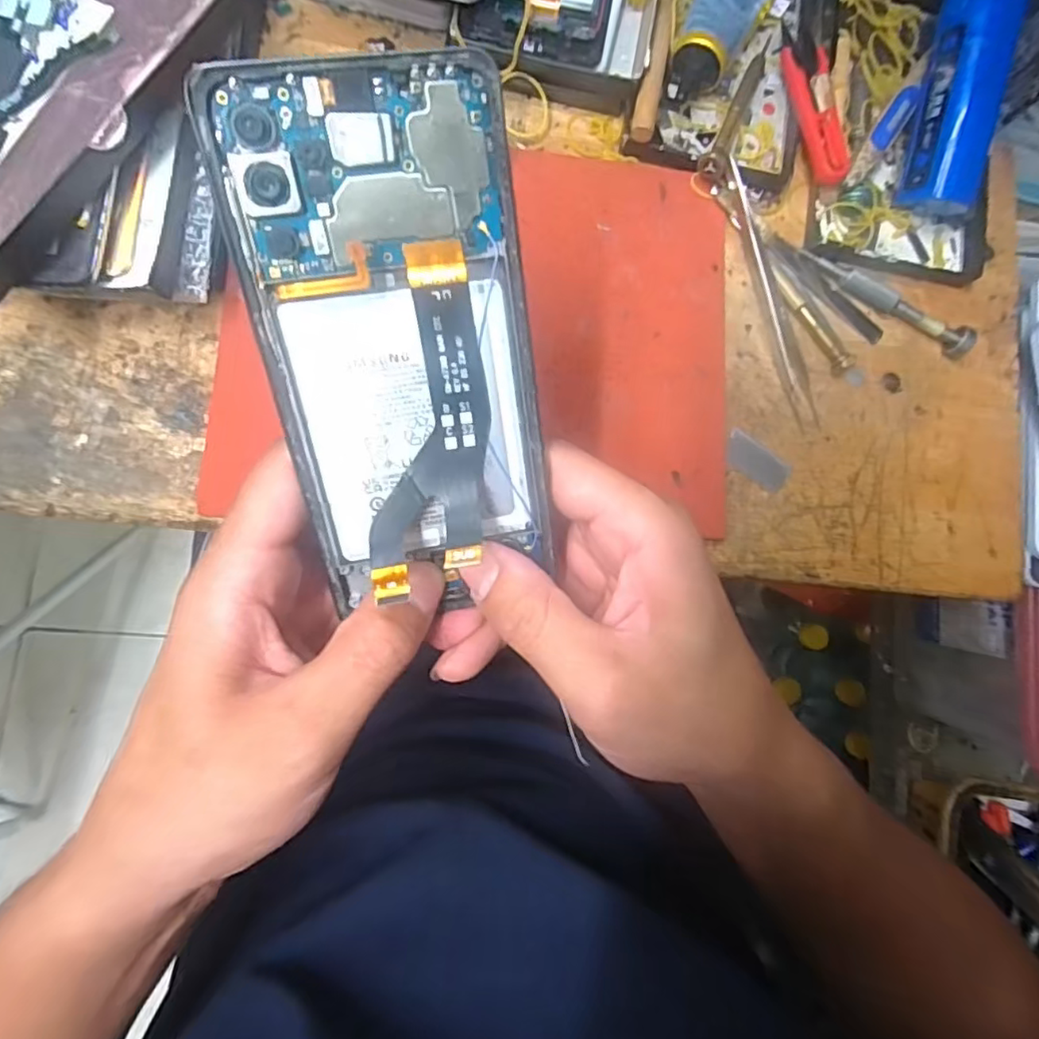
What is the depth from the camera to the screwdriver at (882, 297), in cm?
33.6
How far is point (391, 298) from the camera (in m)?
0.166
